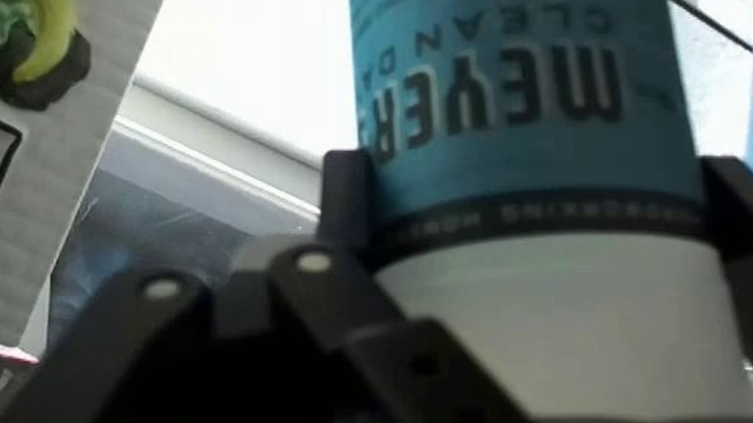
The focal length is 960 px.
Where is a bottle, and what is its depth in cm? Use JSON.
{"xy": [544, 249], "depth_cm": 13.2}
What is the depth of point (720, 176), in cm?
15.3
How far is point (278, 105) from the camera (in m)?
0.550
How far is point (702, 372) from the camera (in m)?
0.127
